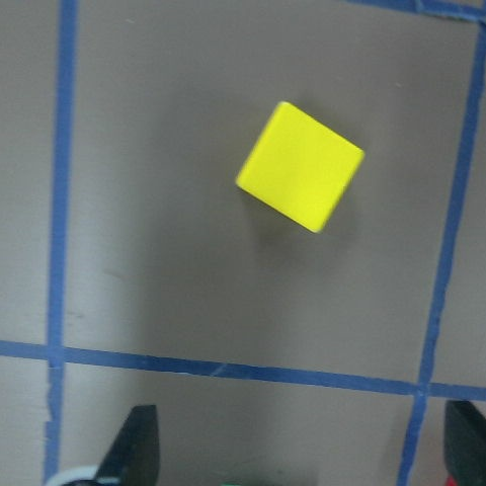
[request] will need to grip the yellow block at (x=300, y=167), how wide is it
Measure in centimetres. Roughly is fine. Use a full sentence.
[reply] The span of the yellow block at (x=300, y=167) from edge to edge is 6 cm.
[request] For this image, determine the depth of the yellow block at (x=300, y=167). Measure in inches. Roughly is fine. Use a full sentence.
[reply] In this image, the depth of the yellow block at (x=300, y=167) is roughly 11 in.
